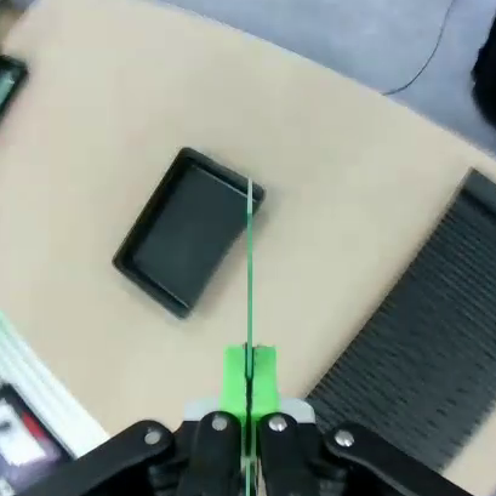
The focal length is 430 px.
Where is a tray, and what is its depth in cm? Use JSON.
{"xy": [189, 223], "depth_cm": 57.6}
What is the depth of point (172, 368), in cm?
55.0
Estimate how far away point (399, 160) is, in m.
0.50
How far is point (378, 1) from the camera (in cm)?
148.1
